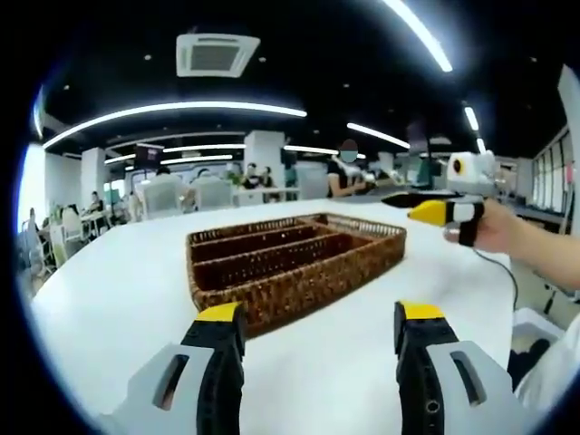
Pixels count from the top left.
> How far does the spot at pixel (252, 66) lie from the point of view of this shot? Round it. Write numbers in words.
One hundred ninety centimetres.
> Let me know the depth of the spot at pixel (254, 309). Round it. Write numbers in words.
Sixteen centimetres.
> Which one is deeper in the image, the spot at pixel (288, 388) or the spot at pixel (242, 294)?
The spot at pixel (242, 294).
